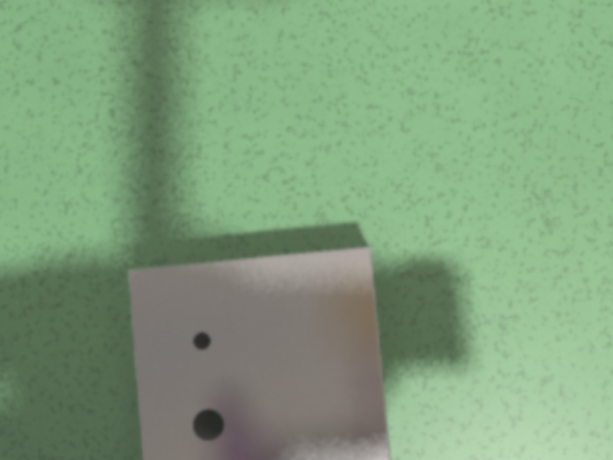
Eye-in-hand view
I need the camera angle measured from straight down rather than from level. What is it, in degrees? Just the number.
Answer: 8
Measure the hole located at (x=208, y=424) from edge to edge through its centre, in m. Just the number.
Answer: 0.009
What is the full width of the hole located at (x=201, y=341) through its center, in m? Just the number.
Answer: 0.005
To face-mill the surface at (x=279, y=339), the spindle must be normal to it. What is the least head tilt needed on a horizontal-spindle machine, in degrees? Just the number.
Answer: 90
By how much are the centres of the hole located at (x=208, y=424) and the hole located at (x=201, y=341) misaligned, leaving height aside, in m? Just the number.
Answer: 0.023
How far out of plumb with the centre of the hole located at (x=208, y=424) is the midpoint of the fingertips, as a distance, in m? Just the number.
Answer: 0.034
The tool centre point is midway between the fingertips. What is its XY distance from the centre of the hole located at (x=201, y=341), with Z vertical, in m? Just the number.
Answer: 0.042
